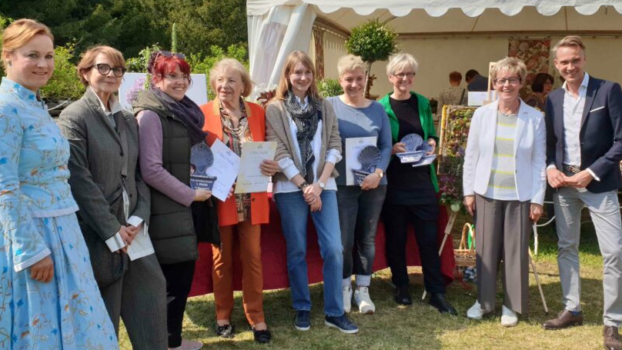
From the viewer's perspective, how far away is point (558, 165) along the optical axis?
3352 mm

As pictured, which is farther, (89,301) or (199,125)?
(199,125)

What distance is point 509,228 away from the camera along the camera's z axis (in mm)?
3451

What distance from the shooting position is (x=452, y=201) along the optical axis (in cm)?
387

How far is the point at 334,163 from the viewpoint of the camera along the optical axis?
11.0ft

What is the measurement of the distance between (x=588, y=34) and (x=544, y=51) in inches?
33.7

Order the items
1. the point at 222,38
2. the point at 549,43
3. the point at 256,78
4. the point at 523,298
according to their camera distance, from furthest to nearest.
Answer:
the point at 222,38, the point at 549,43, the point at 256,78, the point at 523,298

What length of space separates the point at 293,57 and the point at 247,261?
1242 millimetres

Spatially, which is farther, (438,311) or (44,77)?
(438,311)

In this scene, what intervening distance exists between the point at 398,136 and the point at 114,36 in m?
25.0

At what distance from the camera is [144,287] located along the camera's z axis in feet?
8.63

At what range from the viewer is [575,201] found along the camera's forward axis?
11.0 ft

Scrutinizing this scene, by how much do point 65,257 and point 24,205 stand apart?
0.26m

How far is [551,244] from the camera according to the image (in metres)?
5.47

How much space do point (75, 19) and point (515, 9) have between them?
948 inches

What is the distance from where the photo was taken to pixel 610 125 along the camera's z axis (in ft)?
10.4

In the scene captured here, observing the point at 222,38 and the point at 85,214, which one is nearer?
the point at 85,214

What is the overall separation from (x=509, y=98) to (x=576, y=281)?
1.23m

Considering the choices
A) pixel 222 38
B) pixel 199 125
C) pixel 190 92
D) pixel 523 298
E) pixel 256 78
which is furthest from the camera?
pixel 222 38

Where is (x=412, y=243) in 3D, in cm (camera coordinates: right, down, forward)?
(78, 53, 422)

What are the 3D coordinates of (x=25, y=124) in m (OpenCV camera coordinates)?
(-1.02, -0.18, 1.98)

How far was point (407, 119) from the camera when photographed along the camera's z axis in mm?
3740

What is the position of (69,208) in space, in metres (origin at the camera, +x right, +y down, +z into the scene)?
(-0.92, 0.13, 2.13)
